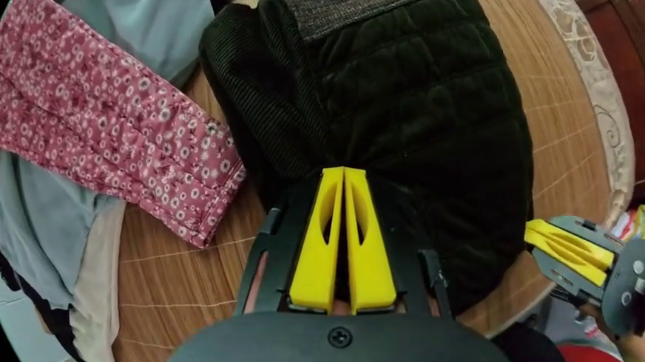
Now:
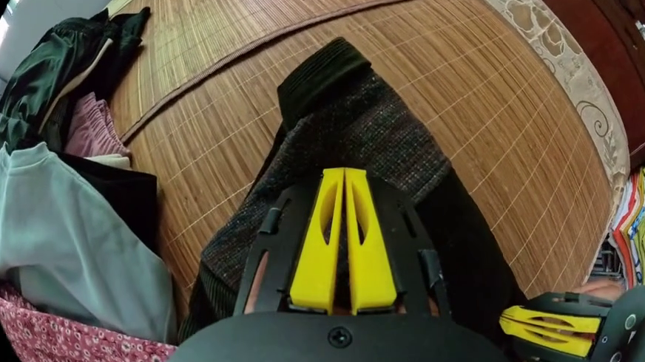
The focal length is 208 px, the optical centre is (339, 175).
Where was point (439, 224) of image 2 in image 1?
[466, 20]
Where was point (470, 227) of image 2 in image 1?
[489, 40]
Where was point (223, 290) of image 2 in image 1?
[281, 8]
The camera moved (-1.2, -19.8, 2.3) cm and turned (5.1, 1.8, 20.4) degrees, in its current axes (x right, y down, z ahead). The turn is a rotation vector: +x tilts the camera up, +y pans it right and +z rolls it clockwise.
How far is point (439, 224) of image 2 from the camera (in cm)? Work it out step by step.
In image 1: (466, 20)
Lens distortion: too large to triangulate
Depth ≈ 13.5 cm
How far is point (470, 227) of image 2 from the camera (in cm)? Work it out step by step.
In image 1: (489, 40)
Lens distortion: too large to triangulate
Depth ≈ 13.9 cm
